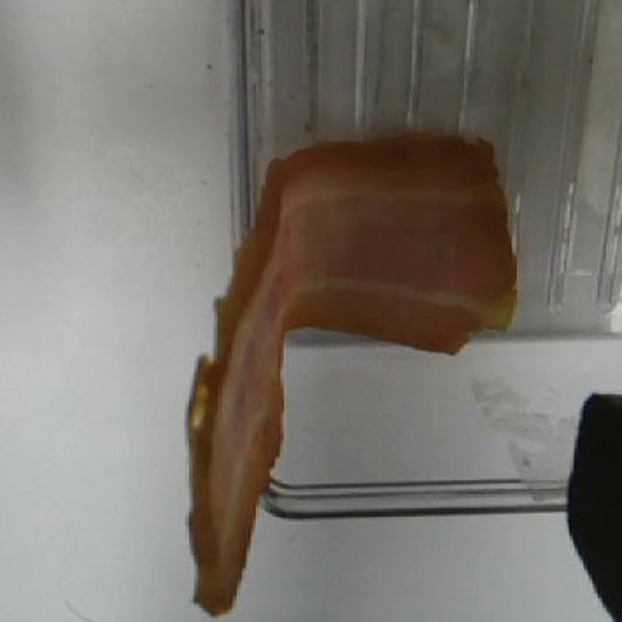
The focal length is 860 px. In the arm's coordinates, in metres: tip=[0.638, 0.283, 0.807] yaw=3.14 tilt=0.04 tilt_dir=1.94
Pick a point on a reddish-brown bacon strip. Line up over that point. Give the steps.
Reddish-brown bacon strip: pixel (377, 239)
Where the gripper would land: (224, 461)
Offset right in the image: about 0.034 m
Offset up in the image: about 0.005 m
Image right, in the arm's axes = (cos(yaw), sin(yaw)) = (cos(3.14), sin(3.14)) = (-1.000, 0.002)
Image up, in the arm's axes = (-sin(yaw), cos(yaw)) = (-0.002, -1.000)
Move = offset right * image right + offset up * image up = 0.034 * (-1.000, 0.002) + 0.005 * (-0.002, -1.000) = (-0.034, -0.005) m
Goal = tip + move = (0.638, 0.283) + (-0.034, -0.005) = (0.604, 0.278) m
Length of the move = sqrt((-0.034)^2 + (-0.005)^2) = 0.034 m
Already lined up (within 0.02 m)? 0.034 >= 0.02, so no
